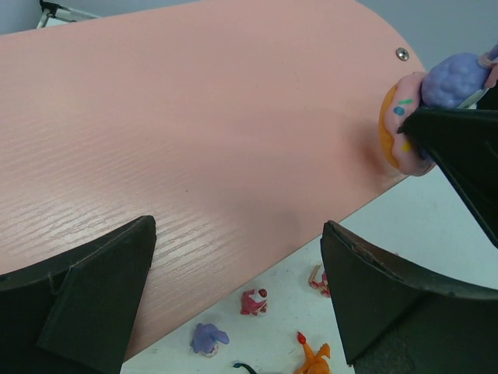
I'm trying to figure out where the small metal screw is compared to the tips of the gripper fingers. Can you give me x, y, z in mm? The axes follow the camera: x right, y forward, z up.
138, 111, 134
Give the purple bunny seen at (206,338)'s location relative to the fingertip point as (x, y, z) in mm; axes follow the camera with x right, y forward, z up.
-52, 274, -188
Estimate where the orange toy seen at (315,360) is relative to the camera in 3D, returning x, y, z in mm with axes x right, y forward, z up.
108, 480, -268
